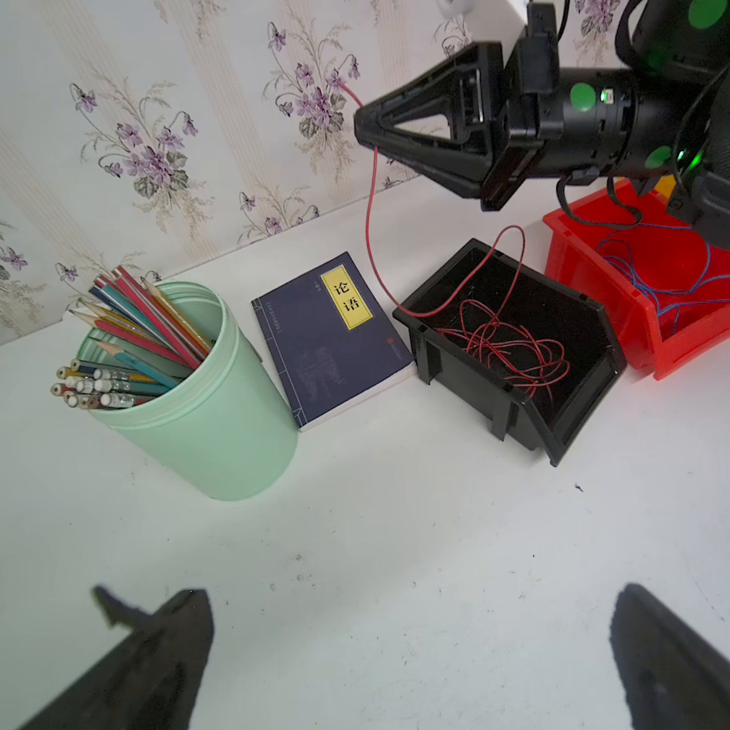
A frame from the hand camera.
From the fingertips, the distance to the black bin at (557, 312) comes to 34 centimetres.
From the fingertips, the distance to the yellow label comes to 41 centimetres.
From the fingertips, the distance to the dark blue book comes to 37 centimetres.
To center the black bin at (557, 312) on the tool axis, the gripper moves 14 centimetres to the right and 4 centimetres down.
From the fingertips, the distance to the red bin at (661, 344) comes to 35 centimetres.
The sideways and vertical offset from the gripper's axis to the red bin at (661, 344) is 22 centimetres to the right and 6 centimetres down.
